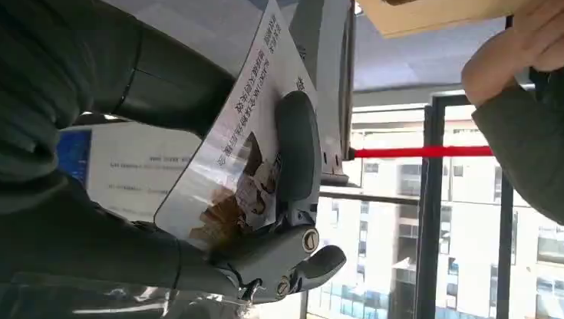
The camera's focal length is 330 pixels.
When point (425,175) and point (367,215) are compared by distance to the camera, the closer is point (425,175).
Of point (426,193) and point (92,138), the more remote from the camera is point (92,138).
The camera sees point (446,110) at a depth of 3.27 m.
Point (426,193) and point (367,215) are 0.75 m apart.
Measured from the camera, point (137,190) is 4.12 m away.
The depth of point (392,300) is 3.46 m.
